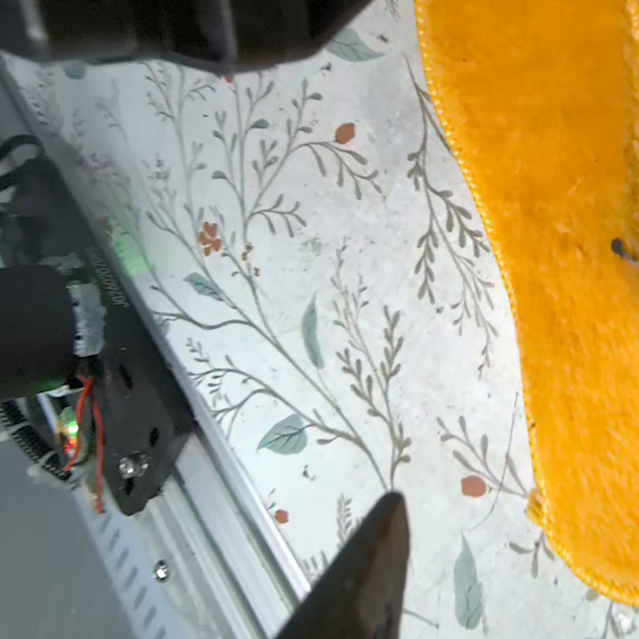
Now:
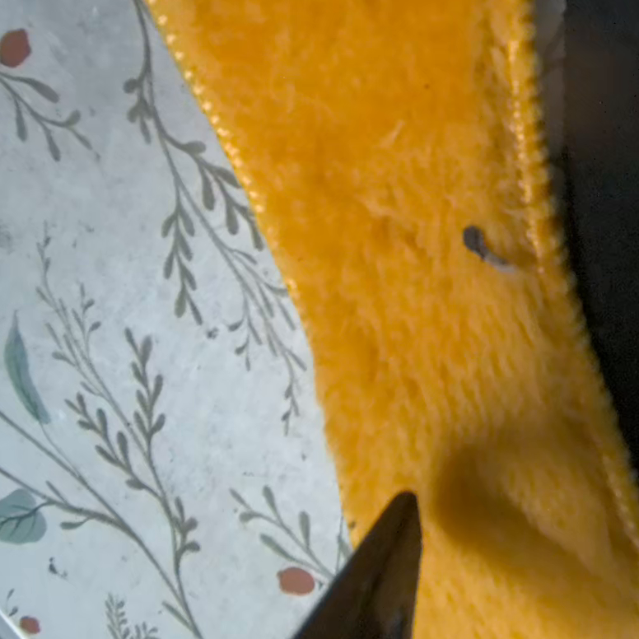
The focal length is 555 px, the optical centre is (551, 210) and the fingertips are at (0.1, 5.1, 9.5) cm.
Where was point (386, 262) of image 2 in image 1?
[565, 260]
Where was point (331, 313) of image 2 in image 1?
[530, 289]
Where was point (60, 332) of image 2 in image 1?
[341, 307]
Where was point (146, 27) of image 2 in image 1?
[427, 124]
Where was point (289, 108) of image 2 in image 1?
[516, 172]
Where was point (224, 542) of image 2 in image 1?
[427, 456]
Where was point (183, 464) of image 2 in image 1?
[407, 399]
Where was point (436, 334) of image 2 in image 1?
[591, 305]
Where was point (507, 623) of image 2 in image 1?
[625, 505]
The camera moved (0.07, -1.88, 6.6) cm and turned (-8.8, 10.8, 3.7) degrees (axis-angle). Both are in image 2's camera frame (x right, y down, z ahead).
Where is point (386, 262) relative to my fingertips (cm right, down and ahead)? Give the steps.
Match in image 1: (565, 260)
Lens distortion: small
With the camera's turn undone = (565, 260) rotated by (8.8, -10.8, -3.7) degrees = (460, 177)
Shift in y = 177 - 262 = -85 px
Pixels from centre = 177 - 210 = -33 px
Depth = (focal length * move down - pixels from centre * move ahead) / shift = (555 * (-1.88) - (-33) * 6.6) / (-85) = (-1043.4 - (-217.8)) / (-85) = -825.6 / (-85) = 9.7 cm
Right of the camera = (x - centre x) * depth / focal length = (386 - 551) * 9.7 / 555 = -2.9 cm
Down from the camera = (y - centre y) * depth / focal length = (262 - 210) * 9.7 / 555 = 0.9 cm
From the fingertips = (right, down, depth) - fingertips = (-2.9, 0.9, 9.7) - (0.1, 5.1, 9.5) = (-3.0, -4.2, 0.2) cm
Between the fingers? no
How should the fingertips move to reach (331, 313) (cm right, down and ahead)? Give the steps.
Match in image 1: (530, 289)
Lens distortion: small
With the camera's turn undone = (530, 289) rotated by (8.8, -10.8, -3.7) degrees = (426, 209)
Shift in y = 209 - 313 = -104 px
Pixels from centre = 209 - 210 = -1 px
Depth = (focal length * move down - pixels from centre * move ahead) / shift = (555 * (-1.88) - (-1) * 6.6) / (-104) = (-1043.4 - (-6.6)) / (-104) = -1036.8 / (-104) = 10.0 cm
Right of the camera = (x - centre x) * depth / focal length = (331 - 551) * 10.0 / 555 = -4.0 cm
Down from the camera = (y - centre y) * depth / focal length = (313 - 210) * 10.0 / 555 = 1.9 cm
From the fingertips = (right, down, depth) - fingertips = (-4.0, 1.9, 10.0) - (0.1, 5.1, 9.5) = (-4.1, -3.2, 0.5) cm
Between the fingers? no
